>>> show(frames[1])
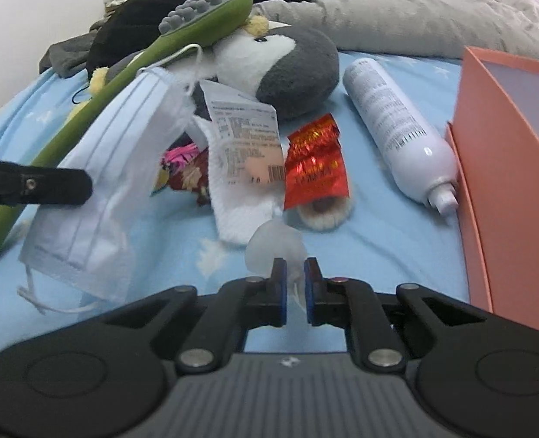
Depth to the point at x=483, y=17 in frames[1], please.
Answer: around 38.6cm
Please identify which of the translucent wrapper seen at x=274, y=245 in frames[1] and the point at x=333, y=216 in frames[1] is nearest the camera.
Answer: the translucent wrapper seen at x=274, y=245 in frames[1]
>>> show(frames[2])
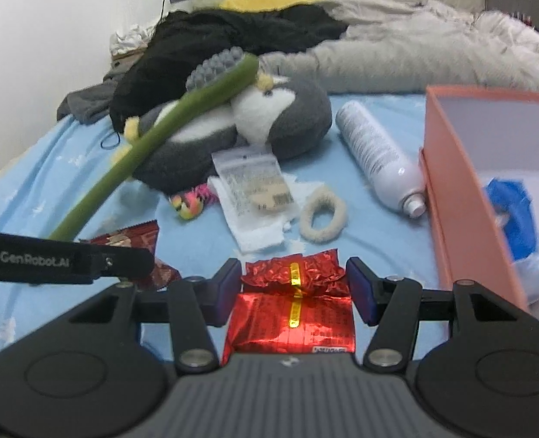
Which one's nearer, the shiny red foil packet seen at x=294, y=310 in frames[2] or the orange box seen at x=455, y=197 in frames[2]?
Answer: the shiny red foil packet
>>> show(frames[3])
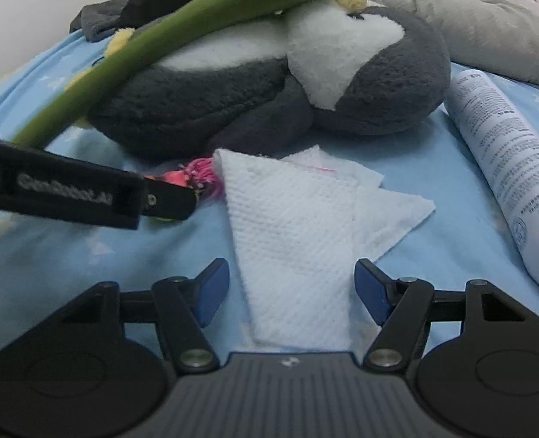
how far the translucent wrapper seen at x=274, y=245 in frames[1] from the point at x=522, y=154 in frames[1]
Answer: around 14.2cm
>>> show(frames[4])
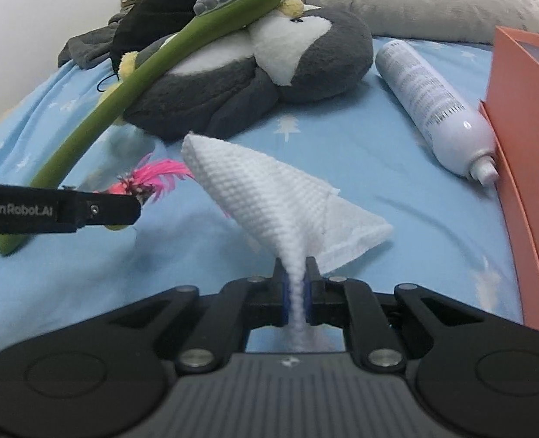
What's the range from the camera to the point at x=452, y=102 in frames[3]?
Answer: around 24.5cm
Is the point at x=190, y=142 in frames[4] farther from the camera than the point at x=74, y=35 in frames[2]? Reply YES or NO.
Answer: NO
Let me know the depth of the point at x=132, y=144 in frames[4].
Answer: around 34.5cm
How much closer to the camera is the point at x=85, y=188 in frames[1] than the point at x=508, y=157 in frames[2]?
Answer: 19.0cm
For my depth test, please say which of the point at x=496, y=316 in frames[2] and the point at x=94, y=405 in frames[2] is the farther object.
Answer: the point at x=496, y=316 in frames[2]
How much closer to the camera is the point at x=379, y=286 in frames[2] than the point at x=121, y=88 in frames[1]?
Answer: 18.5cm
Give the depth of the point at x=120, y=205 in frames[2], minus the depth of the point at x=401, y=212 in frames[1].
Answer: 18.6cm
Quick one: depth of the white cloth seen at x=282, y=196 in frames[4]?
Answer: around 13.9cm
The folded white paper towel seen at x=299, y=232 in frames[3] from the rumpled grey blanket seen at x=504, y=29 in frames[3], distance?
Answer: around 41.3cm
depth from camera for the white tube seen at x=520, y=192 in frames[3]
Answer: around 15.6cm
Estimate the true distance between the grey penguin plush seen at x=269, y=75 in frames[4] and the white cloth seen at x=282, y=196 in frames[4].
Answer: around 22.0cm
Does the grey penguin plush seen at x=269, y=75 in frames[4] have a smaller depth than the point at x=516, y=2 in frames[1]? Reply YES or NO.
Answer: YES
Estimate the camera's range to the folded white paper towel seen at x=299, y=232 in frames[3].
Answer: around 17.7cm
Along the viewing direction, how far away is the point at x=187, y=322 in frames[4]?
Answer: around 8.1cm
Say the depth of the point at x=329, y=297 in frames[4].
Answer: around 9.8cm
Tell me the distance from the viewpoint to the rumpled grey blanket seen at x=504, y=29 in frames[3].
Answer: around 29.1cm
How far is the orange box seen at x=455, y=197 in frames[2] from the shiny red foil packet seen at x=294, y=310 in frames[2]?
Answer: around 17.4cm
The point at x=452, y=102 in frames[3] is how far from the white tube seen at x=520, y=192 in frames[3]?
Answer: around 12.8cm
